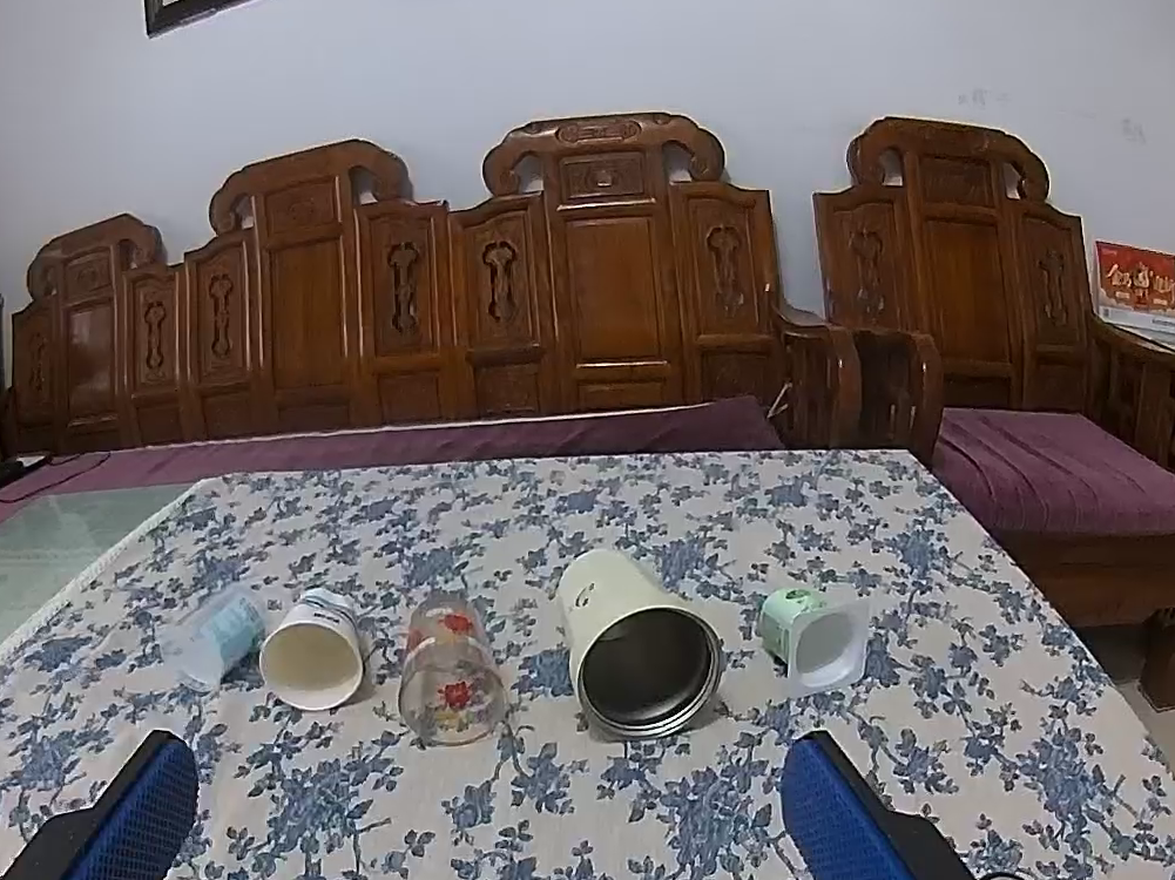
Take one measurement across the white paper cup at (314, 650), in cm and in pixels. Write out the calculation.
True size ≈ 7.3 cm
Endpoints: (282, 618), (356, 692)
Apparent size = √((356 - 282)² + (692 - 618)²) = 105 px
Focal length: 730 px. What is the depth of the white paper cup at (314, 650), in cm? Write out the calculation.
Distance from the camera = focal length × true size / apparent size = 730 × 7.3 / 105 = 50.8 cm
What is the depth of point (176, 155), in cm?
158.7
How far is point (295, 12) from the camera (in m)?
1.39
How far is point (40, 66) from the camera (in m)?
1.52
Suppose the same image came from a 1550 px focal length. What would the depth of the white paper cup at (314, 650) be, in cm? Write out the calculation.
Distance from the camera = focal length × true size / apparent size = 1550 × 7.3 / 105 = 107.8 cm
